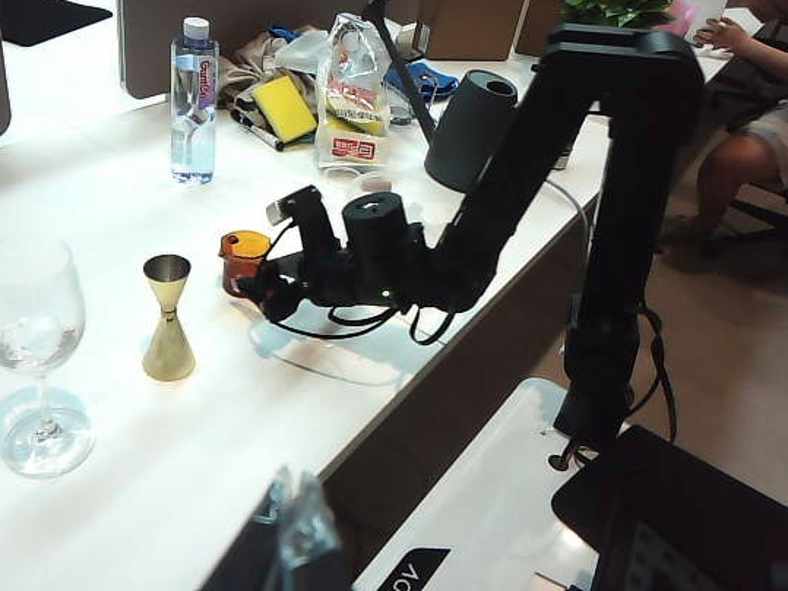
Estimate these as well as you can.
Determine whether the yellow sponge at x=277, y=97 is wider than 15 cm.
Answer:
No
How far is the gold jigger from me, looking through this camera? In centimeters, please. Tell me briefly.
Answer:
The estimated depth of the gold jigger from the camera is 66.4 cm.
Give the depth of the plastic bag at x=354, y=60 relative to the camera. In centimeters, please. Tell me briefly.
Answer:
The range from the camera to the plastic bag at x=354, y=60 is 113.8 cm.
